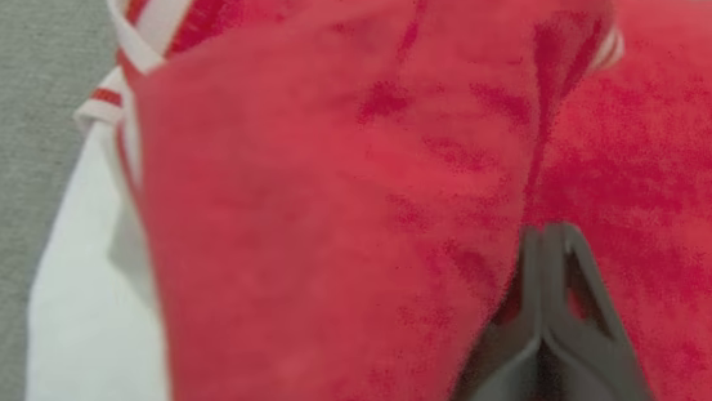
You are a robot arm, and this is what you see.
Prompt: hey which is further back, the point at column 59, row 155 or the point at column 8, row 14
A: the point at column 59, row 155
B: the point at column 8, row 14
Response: B: the point at column 8, row 14

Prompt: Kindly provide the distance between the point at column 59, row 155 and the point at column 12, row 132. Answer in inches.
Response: 0.9 in.

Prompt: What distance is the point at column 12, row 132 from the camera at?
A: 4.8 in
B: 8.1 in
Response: B: 8.1 in

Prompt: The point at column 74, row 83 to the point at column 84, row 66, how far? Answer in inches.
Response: 0.3 in.

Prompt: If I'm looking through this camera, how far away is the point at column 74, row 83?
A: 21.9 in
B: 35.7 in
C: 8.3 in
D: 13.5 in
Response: C: 8.3 in

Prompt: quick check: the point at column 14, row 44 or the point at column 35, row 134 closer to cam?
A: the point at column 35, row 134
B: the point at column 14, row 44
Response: A: the point at column 35, row 134

